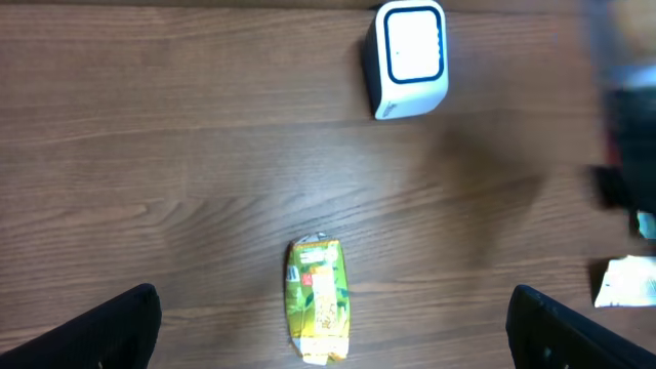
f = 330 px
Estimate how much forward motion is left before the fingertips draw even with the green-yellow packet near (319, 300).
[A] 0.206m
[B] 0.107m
[A]
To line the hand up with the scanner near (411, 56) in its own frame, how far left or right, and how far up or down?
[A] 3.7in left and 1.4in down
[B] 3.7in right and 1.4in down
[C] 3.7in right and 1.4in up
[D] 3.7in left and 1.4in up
[C]
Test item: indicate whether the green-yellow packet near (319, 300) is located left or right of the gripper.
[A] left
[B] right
[A]
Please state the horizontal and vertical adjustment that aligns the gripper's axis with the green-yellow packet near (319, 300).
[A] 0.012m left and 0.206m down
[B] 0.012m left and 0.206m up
[A]
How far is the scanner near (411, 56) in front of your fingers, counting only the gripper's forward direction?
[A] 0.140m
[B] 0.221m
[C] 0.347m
[C]
